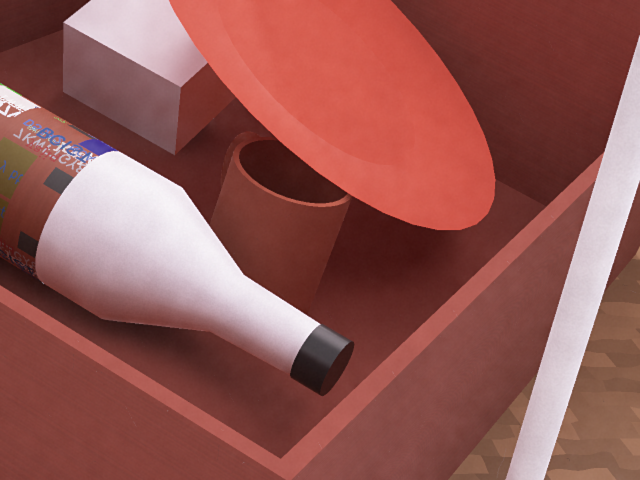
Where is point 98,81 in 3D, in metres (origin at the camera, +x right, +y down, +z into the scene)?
(-0.134, -0.096, 0.931)

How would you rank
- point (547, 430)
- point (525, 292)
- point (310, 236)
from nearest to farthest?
point (547, 430) → point (525, 292) → point (310, 236)

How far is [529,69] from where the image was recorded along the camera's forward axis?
1009mm

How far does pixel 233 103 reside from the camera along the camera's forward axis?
1.018 m

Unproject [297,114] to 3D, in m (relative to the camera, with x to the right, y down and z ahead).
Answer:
(-0.012, -0.068, 0.836)

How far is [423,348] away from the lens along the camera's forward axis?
1.727 ft

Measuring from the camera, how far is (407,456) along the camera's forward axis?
0.610 meters

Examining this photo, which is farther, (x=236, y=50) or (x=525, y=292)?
(x=236, y=50)

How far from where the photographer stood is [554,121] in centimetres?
101.3

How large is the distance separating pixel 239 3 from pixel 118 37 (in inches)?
3.30

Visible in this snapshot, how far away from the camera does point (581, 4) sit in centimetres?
97.8

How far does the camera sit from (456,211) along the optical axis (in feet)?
2.856

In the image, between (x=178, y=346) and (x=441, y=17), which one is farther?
(x=441, y=17)

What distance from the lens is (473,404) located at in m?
0.701

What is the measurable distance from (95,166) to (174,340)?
98mm

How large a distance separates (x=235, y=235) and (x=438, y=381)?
231 mm

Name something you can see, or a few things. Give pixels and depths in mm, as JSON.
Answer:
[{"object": "block", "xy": [141, 70], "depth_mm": 902}, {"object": "mug", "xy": [274, 222], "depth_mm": 778}]

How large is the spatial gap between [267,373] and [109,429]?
309 mm
